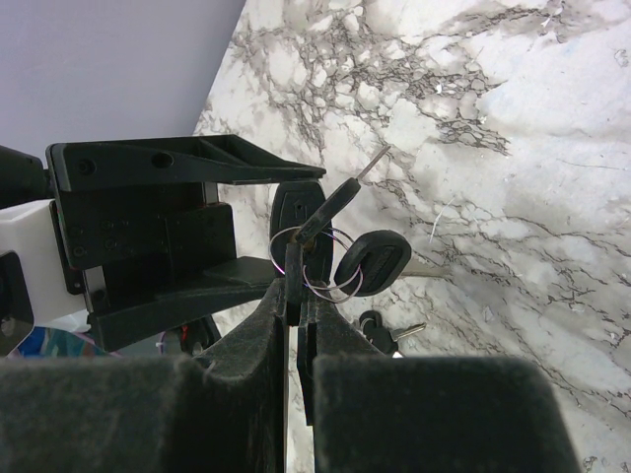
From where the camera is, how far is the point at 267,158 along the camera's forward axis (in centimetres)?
22.2

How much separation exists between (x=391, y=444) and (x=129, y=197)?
0.675 ft

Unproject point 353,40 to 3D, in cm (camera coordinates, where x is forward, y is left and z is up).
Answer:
(42.3, -4.0, 21.7)

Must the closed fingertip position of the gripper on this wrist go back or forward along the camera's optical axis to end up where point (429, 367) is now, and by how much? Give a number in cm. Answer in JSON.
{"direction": "back", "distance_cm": 11.5}

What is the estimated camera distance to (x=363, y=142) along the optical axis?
38.9cm

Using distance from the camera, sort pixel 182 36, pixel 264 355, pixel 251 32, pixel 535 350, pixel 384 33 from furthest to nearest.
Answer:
1. pixel 182 36
2. pixel 251 32
3. pixel 384 33
4. pixel 535 350
5. pixel 264 355

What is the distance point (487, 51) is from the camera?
30.3 centimetres

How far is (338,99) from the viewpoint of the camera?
427 millimetres

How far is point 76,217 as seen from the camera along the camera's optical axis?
0.599 feet

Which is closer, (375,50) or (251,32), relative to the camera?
(375,50)

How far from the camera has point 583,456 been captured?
222 millimetres

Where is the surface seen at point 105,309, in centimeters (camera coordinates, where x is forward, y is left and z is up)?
(19.7, 10.8, -3.7)

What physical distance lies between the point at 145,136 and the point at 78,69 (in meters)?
0.15

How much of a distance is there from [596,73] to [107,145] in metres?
0.29

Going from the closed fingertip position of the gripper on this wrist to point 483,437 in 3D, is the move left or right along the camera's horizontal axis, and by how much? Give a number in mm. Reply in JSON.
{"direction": "right", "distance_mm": 20}

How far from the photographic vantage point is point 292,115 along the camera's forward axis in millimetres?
487

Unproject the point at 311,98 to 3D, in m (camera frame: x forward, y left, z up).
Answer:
(0.464, 0.007, 0.168)

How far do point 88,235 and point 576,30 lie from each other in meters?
0.33

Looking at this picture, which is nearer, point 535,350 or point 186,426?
point 186,426

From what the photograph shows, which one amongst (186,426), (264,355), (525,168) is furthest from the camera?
(525,168)

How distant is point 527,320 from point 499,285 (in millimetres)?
30

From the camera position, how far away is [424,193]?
0.33 metres

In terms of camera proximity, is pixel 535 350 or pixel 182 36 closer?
pixel 535 350

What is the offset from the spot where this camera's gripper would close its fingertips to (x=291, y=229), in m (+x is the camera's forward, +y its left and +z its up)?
(0.040, 0.006, 0.023)

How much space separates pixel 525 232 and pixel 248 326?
233 millimetres

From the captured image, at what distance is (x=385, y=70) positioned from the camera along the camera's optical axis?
38.0 cm

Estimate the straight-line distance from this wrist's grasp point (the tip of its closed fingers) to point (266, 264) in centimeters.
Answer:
9.5
